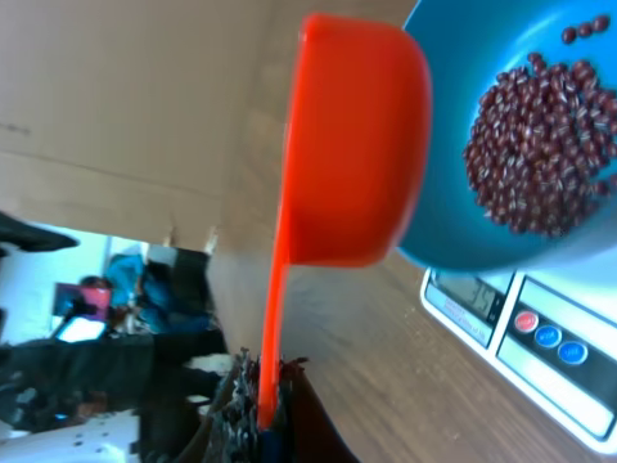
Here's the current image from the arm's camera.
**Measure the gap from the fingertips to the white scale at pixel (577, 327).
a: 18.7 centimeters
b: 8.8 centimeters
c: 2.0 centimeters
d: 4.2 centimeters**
a

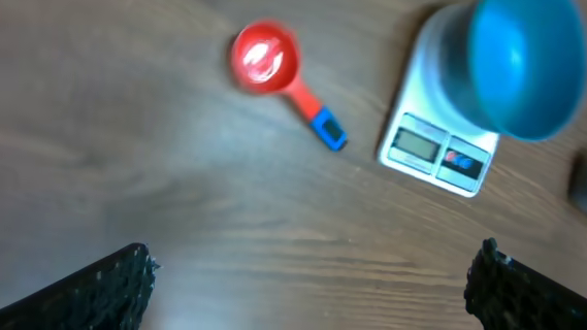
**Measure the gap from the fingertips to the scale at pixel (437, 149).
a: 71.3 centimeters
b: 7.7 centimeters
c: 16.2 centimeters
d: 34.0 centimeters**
d

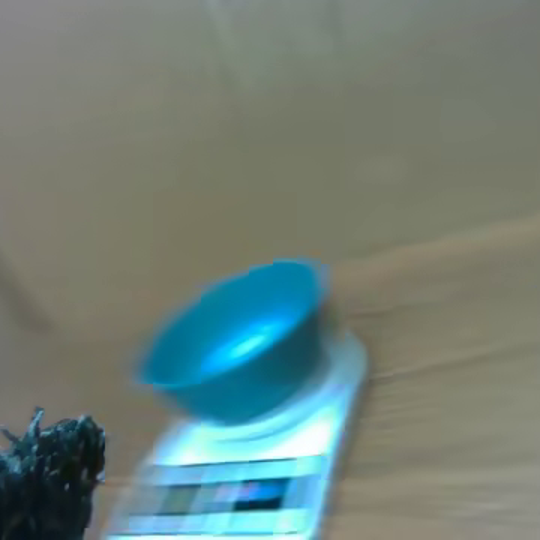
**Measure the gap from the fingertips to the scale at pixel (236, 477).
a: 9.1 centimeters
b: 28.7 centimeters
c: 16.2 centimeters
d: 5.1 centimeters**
b

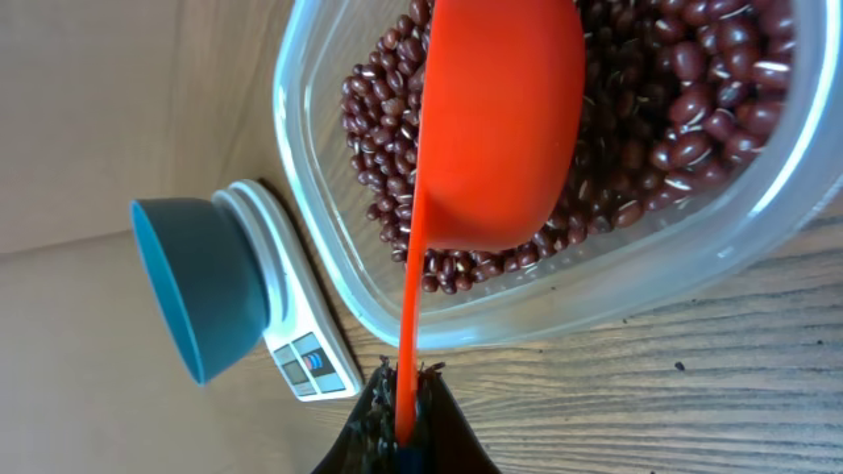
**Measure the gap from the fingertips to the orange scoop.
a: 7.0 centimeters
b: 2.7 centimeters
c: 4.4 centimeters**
a

